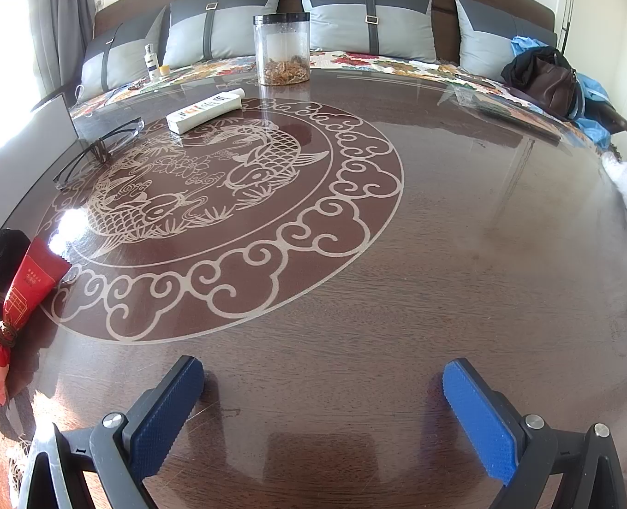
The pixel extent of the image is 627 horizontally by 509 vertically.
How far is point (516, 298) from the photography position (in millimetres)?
129

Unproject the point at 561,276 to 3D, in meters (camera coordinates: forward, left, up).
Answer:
(0.138, -0.169, -0.011)

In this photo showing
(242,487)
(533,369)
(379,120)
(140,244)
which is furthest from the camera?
(379,120)

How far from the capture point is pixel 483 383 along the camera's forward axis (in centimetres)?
7.9

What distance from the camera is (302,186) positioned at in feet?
0.632

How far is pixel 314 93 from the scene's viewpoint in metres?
0.336

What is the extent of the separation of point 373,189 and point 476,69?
3.964 ft

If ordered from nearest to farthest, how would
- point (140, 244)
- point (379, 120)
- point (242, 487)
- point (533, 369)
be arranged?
point (242, 487), point (533, 369), point (140, 244), point (379, 120)

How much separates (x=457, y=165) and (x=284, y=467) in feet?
0.812

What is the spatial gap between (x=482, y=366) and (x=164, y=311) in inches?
6.23

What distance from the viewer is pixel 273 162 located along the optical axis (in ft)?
0.707

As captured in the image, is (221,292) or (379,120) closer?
(221,292)

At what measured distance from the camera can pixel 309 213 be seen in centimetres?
17.3

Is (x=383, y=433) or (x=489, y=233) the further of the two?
(x=489, y=233)

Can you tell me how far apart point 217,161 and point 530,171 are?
12.10 inches

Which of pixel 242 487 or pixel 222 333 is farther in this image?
pixel 222 333

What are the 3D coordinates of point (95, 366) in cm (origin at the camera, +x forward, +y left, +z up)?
(10.8, 11.6, -5.6)

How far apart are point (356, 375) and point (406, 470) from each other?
4.7 centimetres

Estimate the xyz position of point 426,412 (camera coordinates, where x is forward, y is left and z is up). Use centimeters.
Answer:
(9.6, -4.6, -6.4)

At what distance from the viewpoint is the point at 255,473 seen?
0.271 feet

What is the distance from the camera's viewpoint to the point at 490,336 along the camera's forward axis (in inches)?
4.58

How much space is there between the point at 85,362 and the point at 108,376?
0.072ft

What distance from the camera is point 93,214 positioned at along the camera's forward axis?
19.0 cm
